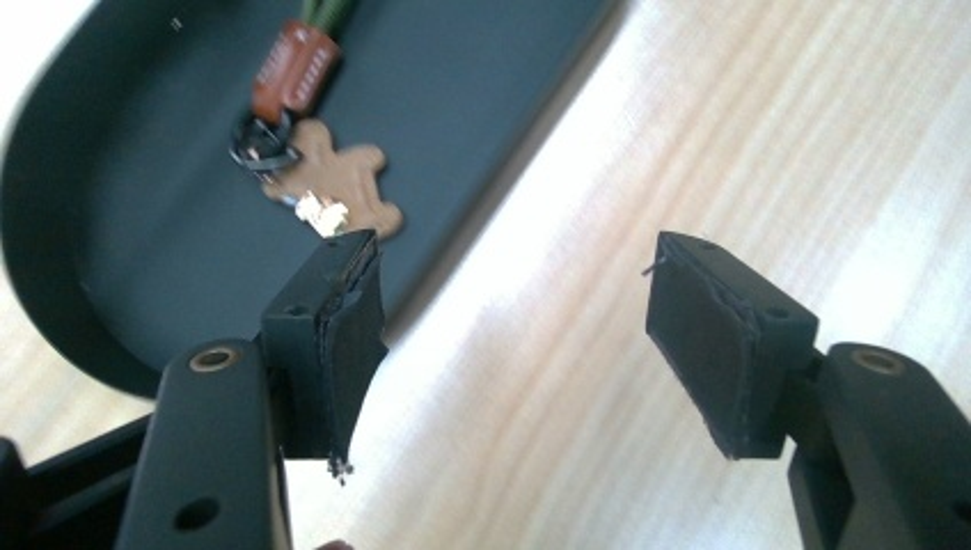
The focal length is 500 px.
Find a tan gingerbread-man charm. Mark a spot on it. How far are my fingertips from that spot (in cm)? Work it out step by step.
Where the fingertips would meet: at (507, 253), depth ≈ 10.8 cm
Tan gingerbread-man charm: at (335, 175), depth ≈ 19.9 cm
Ahead = object depth - fingertip depth = 19.9 - 10.8 = 9.1 cm
Right of the fingertips ≈ -6.5 cm
Down from the fingertips ≈ -3.5 cm
Distance = sqrt(ahead^2 + right^2 + down^2) = sqrt(9.1^2 + (-6.5)^2 + (-3.5)^2) = 11.7 cm
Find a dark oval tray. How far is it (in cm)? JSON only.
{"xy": [152, 250], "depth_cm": 19.8}
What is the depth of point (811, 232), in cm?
19.0
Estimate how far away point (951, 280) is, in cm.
18.5
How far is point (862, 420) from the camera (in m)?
0.061
